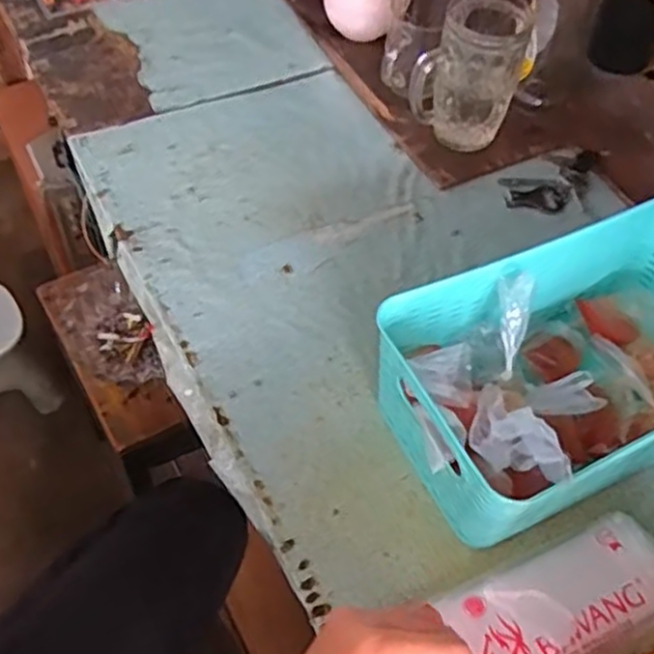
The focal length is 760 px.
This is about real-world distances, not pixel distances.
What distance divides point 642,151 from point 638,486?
0.38m

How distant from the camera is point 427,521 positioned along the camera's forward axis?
0.54m

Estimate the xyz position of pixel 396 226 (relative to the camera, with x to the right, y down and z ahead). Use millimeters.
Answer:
(65, -92, 710)

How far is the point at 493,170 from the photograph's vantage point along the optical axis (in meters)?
0.76

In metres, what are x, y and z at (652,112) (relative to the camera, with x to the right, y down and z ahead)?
(0.343, -0.225, 0.816)

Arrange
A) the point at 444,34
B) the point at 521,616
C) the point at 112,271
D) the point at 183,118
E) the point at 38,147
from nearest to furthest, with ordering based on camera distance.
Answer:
the point at 521,616
the point at 444,34
the point at 183,118
the point at 112,271
the point at 38,147

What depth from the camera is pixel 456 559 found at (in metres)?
0.52

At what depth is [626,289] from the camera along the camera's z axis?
2.084ft

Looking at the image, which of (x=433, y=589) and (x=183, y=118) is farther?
(x=183, y=118)

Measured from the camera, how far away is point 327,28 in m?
0.86

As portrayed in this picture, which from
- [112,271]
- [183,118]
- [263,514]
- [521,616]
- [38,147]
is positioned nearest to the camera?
[521,616]

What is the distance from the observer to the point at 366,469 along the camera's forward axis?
1.842 feet

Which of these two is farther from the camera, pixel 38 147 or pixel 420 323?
pixel 38 147

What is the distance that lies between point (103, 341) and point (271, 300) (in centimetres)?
40.9

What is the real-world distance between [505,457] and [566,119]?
0.48 meters

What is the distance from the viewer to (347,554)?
51.8 cm

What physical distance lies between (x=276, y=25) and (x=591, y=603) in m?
0.69

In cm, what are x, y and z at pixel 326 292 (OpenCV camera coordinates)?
(-0.1, -2.9, 65.5)

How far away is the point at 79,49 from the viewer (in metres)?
0.83

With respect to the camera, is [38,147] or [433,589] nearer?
[433,589]

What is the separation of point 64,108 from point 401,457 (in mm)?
489

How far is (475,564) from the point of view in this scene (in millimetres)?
518

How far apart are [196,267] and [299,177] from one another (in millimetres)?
144
